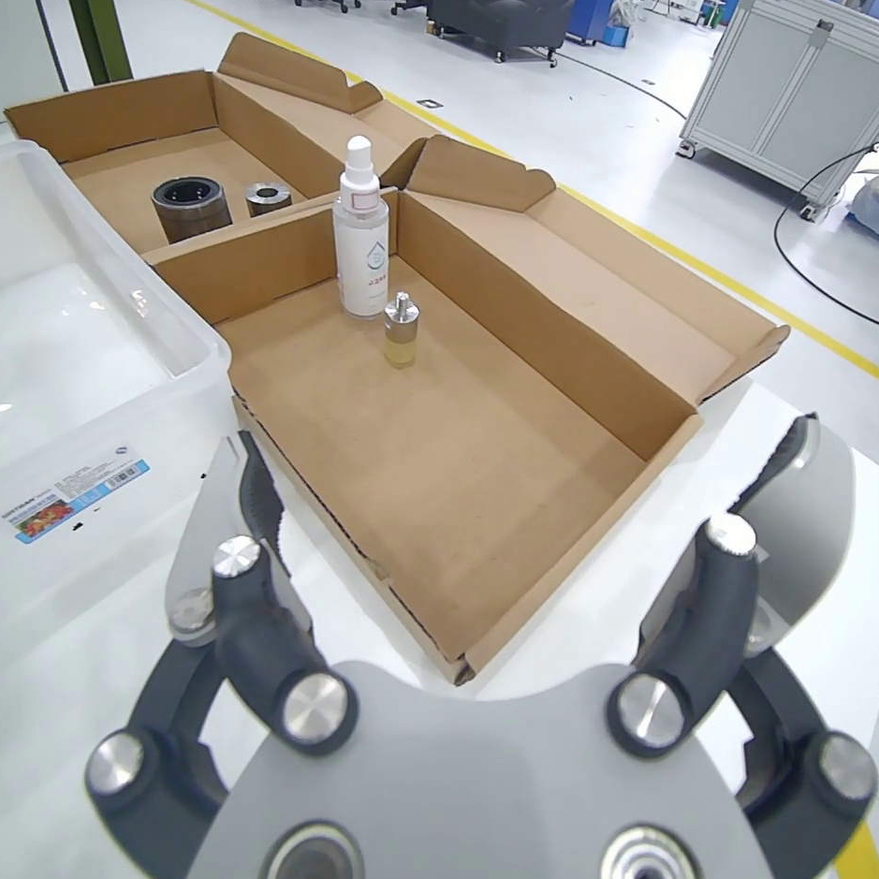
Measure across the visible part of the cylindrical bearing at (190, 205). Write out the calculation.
Physical size ≈ 4.9 cm
Endpoints: (158, 215), (224, 195)
Apparent size = √((224 - 158)² + (215 - 195)²) = 69 px
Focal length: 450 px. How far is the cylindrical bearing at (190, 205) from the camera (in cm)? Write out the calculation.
Depth = focal length · physical size / apparent size = 450 · 4.9 / 69 = 32.0 cm
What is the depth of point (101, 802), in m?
0.056
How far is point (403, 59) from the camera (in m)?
2.872
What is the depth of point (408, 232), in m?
0.427
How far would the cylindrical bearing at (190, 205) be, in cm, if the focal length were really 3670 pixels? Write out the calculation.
Depth = focal length · physical size / apparent size = 3670 · 4.9 / 69 = 260.6 cm
